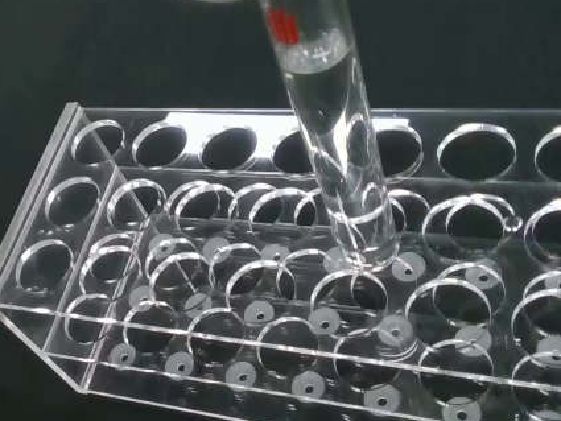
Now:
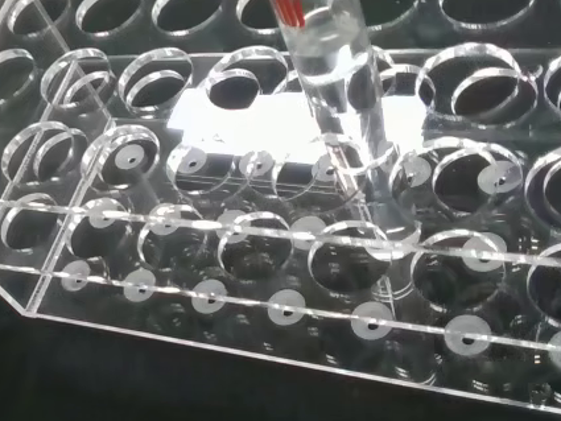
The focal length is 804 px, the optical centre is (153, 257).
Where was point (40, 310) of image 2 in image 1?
[91, 387]
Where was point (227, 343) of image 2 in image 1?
[253, 417]
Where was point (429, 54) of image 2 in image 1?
[432, 203]
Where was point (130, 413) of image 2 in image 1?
out of view
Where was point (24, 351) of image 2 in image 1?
out of view
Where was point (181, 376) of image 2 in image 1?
out of view
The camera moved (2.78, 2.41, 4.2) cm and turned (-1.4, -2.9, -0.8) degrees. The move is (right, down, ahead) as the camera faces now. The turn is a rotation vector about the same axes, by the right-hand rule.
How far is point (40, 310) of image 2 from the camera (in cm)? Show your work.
In image 1: (91, 387)
Lens distortion: small
With the camera's turn undone = (91, 387) rotated by (1.4, 2.9, 0.8) degrees = (130, 366)
Parallax in x = 130 − 40 = 90 px
Pixels from centre = 130 − 153 = -23 px
Depth = (focal length × move right − pixels from centre × move ahead) / parallax = (804 × 2.78 − (-23) × 4.2) / 90 = (2235.12 − (-96.6)) / 90 = 2331.72 / 90 = 25.9 cm
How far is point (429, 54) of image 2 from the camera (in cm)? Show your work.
In image 1: (432, 203)
Lens distortion: small
With the camera's turn undone = (432, 203) rotated by (1.4, 2.9, 0.8) degrees = (480, 186)
Parallax in y = 186 − 54 = 132 px
Pixels from centre = 186 − 257 = -71 px
Depth = (focal length × move down − pixels from centre × move ahead) / parallax = (804 × 2.41 − (-71) × 4.2) / 132 = (1937.64 − (-298.2)) / 132 = 2235.84 / 132 = 16.9 cm
